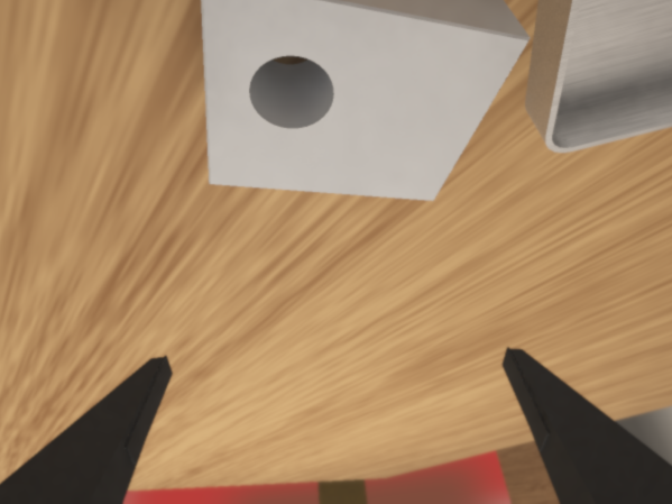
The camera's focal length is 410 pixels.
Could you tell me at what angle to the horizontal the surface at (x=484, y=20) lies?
90 degrees.
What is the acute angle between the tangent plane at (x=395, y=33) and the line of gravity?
90 degrees.
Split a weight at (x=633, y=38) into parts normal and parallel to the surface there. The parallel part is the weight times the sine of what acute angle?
0 degrees.
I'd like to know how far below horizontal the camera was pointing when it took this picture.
34 degrees.
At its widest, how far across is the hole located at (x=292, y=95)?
1.9 cm.
